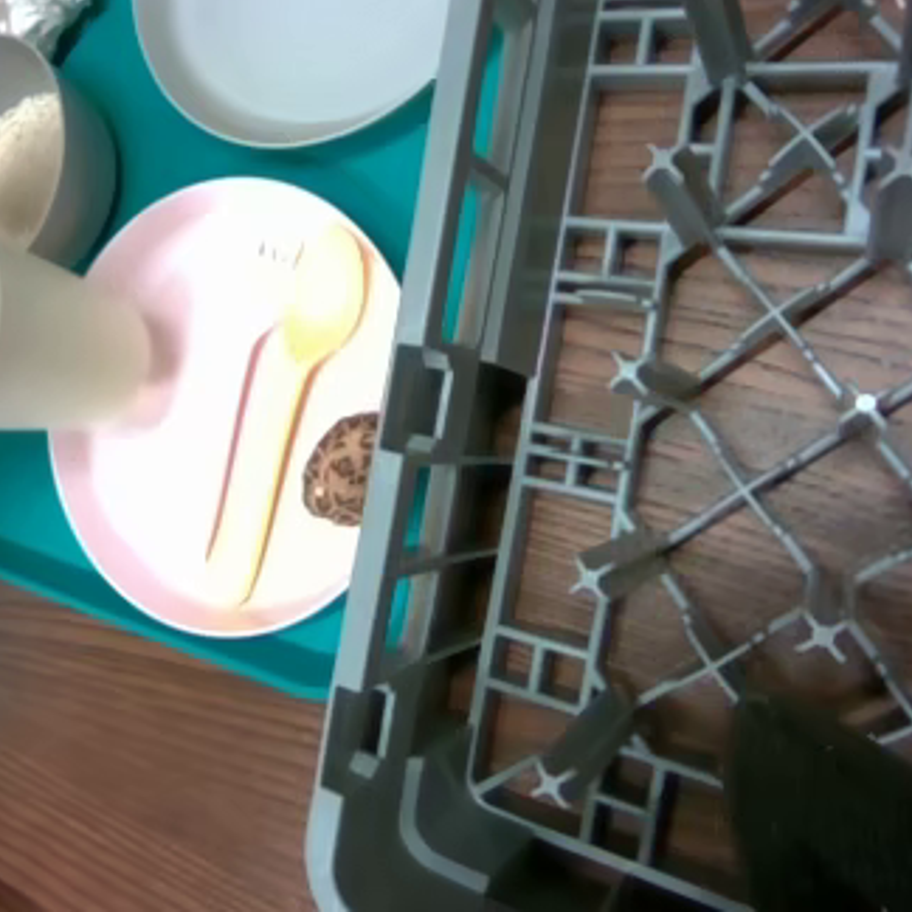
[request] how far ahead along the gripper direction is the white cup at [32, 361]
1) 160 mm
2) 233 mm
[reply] 2)
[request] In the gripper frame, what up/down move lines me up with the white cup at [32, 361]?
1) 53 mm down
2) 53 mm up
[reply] 1)
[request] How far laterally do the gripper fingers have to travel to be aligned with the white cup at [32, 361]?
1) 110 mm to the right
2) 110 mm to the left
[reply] 2)
